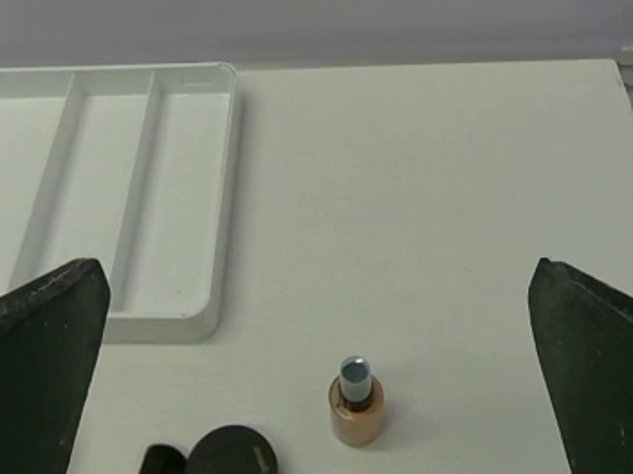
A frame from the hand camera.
Horizontal move in the image needed to bring the tan bottle at column 357, row 393 to the round black compact at column 233, row 465: left.
In image terms, the vertical direction the round black compact at column 233, row 465 must move to reach the tan bottle at column 357, row 393 is up.
